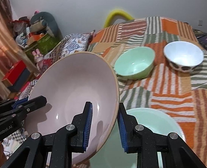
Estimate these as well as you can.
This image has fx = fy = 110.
Input: How much distance separates the camera from the surface at [130, 44]? No need to be exact.
Output: The surface at [130, 44] is at a depth of 56 centimetres.
Input: What is the Euclidean distance between the pink bowl located at [76, 92] and the green plate located at [160, 120]? No need to be exact.
Output: The direct distance between the pink bowl located at [76, 92] and the green plate located at [160, 120] works out to 18 centimetres.
Input: Estimate the camera's range to the surface at [170, 131]. No need to be exact.
Output: In this image, the depth of the surface at [170, 131] is roughly 19 centimetres.
Input: Find the depth of the pink bowl located at [76, 92]. No need to be exact.
Output: The z-distance from the camera to the pink bowl located at [76, 92] is 18 centimetres.
Input: What's the z-distance of the green plate located at [160, 120] from the camera? No need to be exact.
Output: The z-distance from the camera to the green plate located at [160, 120] is 21 centimetres.
